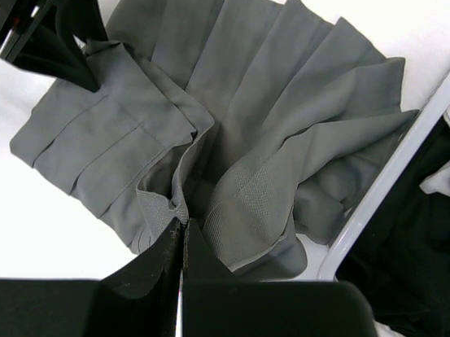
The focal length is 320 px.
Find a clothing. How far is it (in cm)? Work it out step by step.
Pixel: (302, 118)
Endpoints: (111, 44), (347, 211)
Apparent size = √((347 - 111)² + (211 - 44)²) = 289 px
True size ≈ 28.9 cm
Depth = focal length · true size / apparent size = 320 · 28.9 / 289 = 32.0 cm
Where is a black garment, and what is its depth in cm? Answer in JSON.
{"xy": [398, 260], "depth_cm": 31.0}
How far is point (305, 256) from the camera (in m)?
0.306
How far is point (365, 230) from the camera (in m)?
0.300
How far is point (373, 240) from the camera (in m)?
0.305
